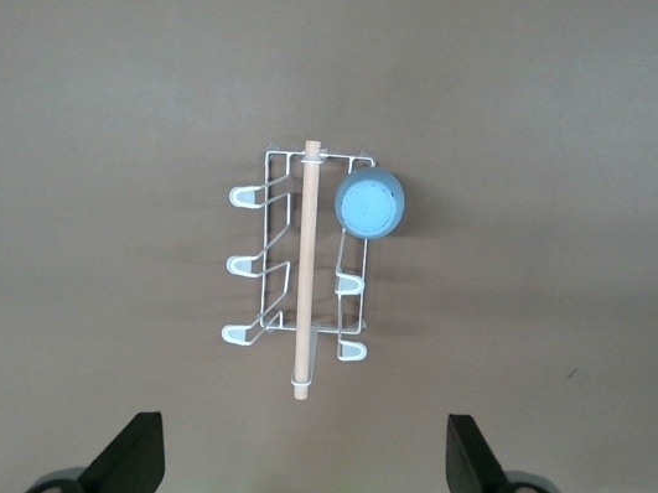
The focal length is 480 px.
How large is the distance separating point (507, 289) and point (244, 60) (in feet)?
1.43

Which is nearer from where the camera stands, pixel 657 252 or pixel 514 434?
pixel 657 252

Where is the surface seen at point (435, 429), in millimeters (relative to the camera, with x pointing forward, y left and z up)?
(668, -151, -259)

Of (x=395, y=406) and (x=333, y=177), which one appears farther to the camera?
(x=395, y=406)

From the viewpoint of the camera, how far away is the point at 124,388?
0.67 m

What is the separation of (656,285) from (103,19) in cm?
76.5

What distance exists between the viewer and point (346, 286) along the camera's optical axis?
1.530ft

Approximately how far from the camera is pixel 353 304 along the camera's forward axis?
63.3 centimetres

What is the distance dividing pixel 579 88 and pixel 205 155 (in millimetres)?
460

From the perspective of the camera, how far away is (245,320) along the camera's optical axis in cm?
64.5

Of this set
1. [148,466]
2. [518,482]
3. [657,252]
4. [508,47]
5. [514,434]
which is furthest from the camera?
[514,434]

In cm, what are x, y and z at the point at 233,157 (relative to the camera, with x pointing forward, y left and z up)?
(60.2, 11.8, 11.0)

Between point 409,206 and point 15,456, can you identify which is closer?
point 409,206

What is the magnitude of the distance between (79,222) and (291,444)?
1.372ft

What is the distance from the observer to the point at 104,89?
59.1cm

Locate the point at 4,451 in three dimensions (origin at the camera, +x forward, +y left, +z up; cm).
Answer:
(69.8, 47.8, -30.2)

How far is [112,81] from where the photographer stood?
0.59 metres

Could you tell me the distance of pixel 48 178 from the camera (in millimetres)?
615

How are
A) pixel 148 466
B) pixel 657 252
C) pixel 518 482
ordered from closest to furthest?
pixel 518 482 < pixel 148 466 < pixel 657 252

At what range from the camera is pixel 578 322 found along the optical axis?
2.064 feet

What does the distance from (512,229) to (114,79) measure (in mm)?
526

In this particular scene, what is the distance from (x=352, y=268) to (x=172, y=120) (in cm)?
28.9

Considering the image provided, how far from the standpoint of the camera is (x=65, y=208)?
622mm
